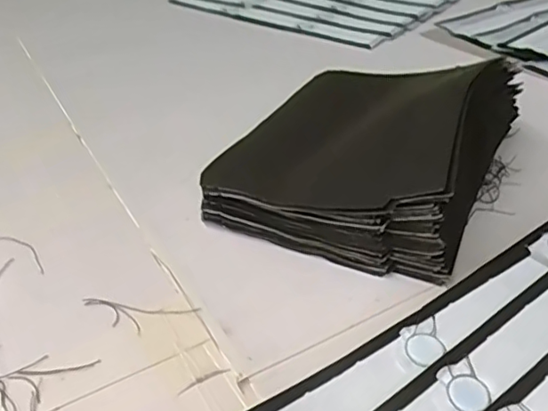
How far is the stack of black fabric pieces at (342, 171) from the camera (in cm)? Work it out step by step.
Opposite edges: (203, 169), (489, 169)
Actual size ≈ 24.8 cm
Size in pixels = 489 − 203 = 286 px
Focal length ≈ 580 px
Distance = focal length × actual size / size in pixels = 580 × 24.8 / 286 = 50.3 cm
